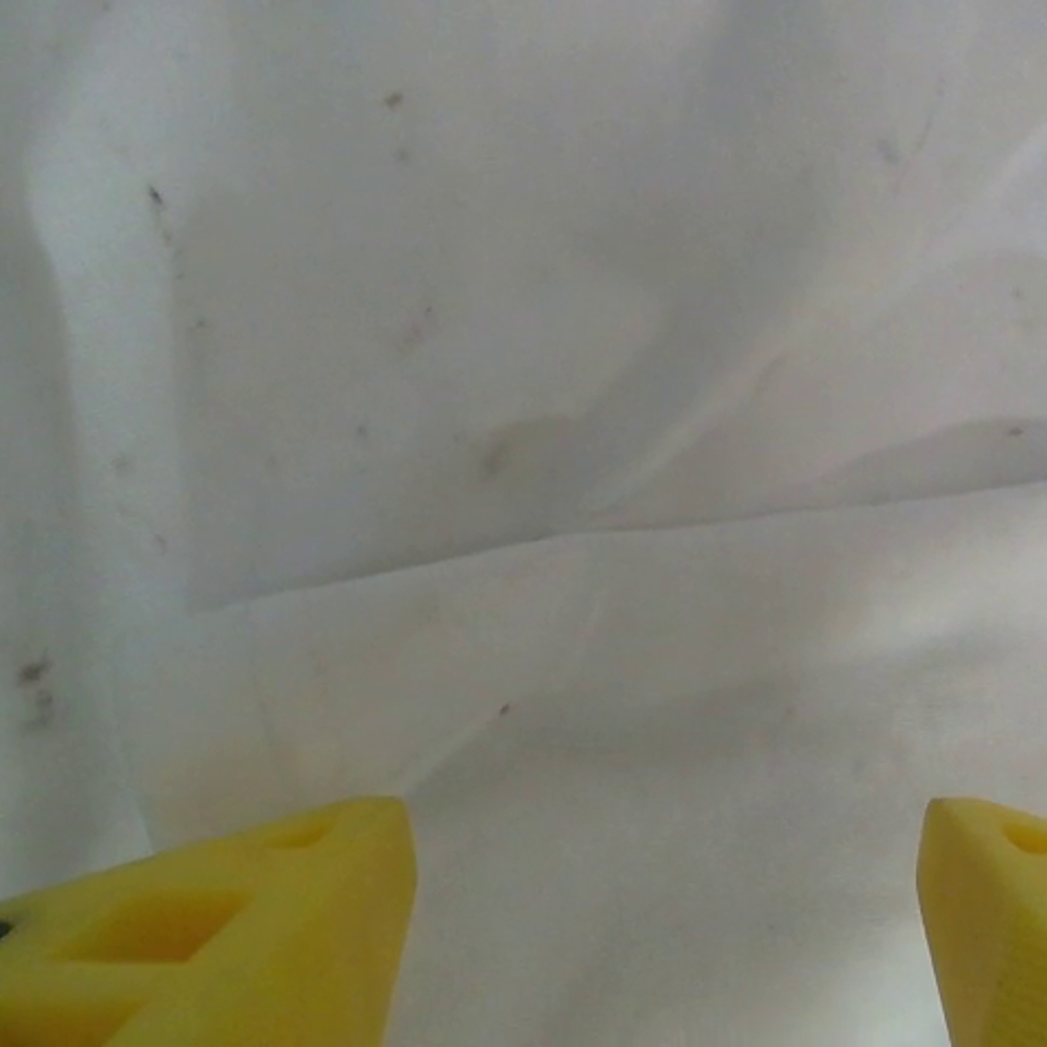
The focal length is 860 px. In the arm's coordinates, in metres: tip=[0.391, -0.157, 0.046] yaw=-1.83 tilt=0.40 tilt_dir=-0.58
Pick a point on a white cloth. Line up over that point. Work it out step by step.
White cloth: at (354, 295)
Going straight down, the gripper lands at: (639, 761)
Gap right in the picture ≈ -0.037 m
Gap up in the picture ≈ 0.064 m
Picture right, in the arm's axes = (cos(yaw), sin(yaw)) = (cos(-1.83), sin(-1.83)) = (-0.256, -0.967)
Picture up, in the arm's axes = (-sin(yaw), cos(yaw)) = (0.967, -0.256)
Move = gap right · picture right + gap up · picture up = -0.037 · (-0.256, -0.967) + 0.064 · (0.967, -0.256) = (0.071, 0.019) m
New position = tip + move = (0.391, -0.157) + (0.071, 0.019) = (0.462, -0.138) m
Length of the move = √(0.071² + 0.019²) = 0.073 m
Lined up before moving (within 0.02 m)? 0.073 ≥ 0.02, so no
